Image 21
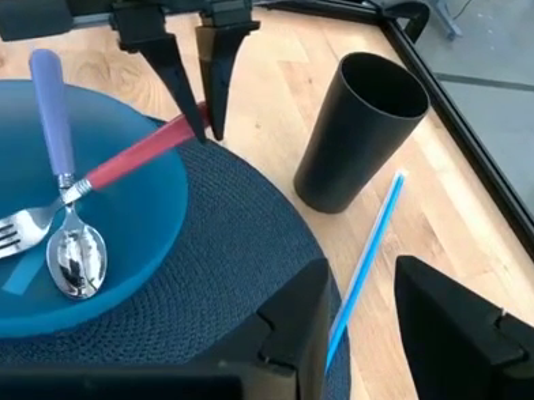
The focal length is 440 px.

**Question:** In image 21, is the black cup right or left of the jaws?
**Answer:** right

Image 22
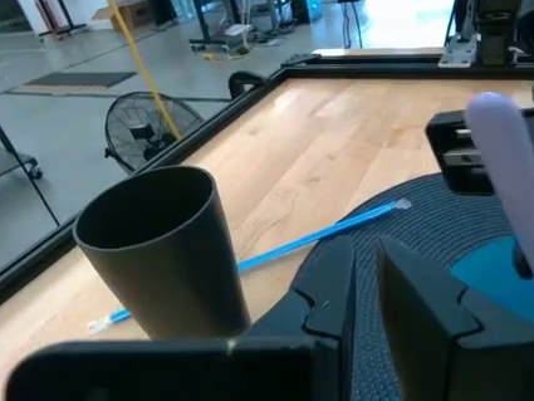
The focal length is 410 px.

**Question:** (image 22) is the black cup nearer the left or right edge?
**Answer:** left

